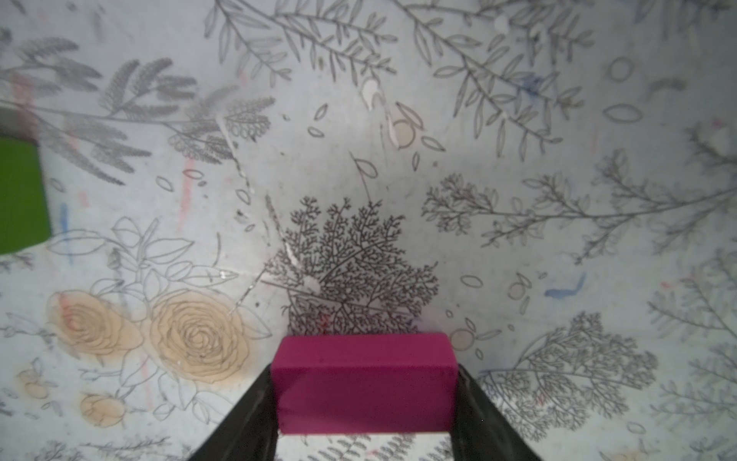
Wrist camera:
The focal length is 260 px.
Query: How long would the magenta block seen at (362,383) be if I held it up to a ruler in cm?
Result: about 5.8 cm
